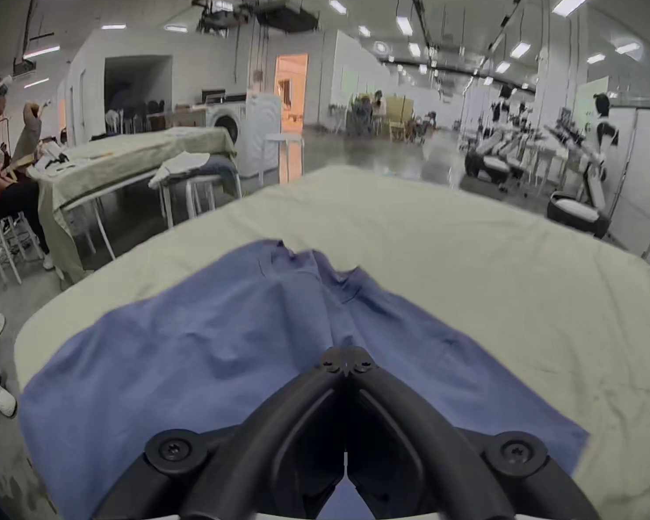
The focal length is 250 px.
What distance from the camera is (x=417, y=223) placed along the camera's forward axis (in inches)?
21.11

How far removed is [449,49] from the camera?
208.77 inches

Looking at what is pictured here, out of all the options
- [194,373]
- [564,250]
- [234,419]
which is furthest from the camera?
[564,250]

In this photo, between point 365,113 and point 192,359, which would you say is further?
point 365,113

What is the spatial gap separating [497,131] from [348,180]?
3.405m

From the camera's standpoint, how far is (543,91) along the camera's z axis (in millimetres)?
3141

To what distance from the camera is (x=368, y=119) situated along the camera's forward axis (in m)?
5.563

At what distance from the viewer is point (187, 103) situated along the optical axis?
16.521 ft

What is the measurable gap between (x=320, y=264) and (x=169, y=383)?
0.246 metres

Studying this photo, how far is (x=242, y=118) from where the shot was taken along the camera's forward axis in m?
1.956

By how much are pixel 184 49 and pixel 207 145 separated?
611.2 centimetres

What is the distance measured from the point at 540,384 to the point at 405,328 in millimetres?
183

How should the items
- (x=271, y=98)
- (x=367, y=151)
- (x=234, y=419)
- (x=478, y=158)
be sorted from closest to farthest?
(x=234, y=419) < (x=271, y=98) < (x=478, y=158) < (x=367, y=151)

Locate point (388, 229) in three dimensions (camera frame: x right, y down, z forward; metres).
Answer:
(0.130, -0.063, 0.502)

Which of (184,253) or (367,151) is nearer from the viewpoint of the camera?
(184,253)

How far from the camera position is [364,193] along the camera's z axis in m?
0.690

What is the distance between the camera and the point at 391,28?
5.389 metres

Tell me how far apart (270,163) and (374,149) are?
296.1 cm

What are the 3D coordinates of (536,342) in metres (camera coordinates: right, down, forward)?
(0.275, 0.117, 0.241)

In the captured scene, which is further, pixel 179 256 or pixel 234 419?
pixel 179 256

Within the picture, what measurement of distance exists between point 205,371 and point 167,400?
0.161 ft

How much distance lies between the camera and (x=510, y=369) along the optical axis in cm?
21.5

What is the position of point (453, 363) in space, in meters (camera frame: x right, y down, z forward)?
(0.132, 0.112, 0.226)
